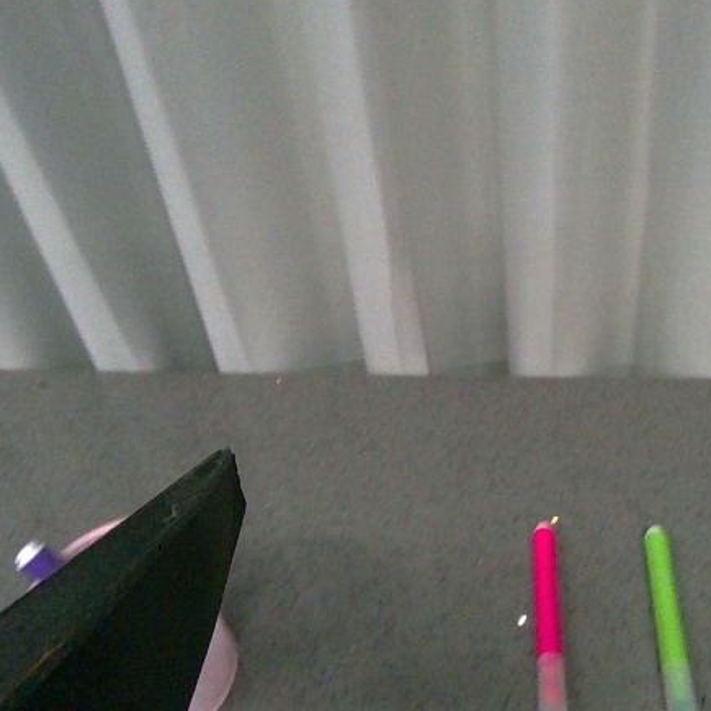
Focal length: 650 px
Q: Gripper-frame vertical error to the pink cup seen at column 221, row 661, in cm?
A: It's 29.0 centimetres down in the gripper's frame.
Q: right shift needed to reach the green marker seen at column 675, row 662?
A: Yep
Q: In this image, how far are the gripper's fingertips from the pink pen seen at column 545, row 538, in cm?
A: Looks like 37.6 centimetres.
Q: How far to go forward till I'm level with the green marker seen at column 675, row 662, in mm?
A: Still 146 millimetres.
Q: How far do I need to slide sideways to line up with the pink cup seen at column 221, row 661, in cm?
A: 13.9 centimetres left.
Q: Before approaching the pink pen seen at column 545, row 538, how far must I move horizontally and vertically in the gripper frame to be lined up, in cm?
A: Move 6.1 centimetres right and 28.2 centimetres down.
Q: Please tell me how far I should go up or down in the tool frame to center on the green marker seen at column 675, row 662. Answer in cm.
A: Move the gripper 27.9 centimetres down.
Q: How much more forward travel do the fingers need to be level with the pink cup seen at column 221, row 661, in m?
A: 0.153 metres forward.
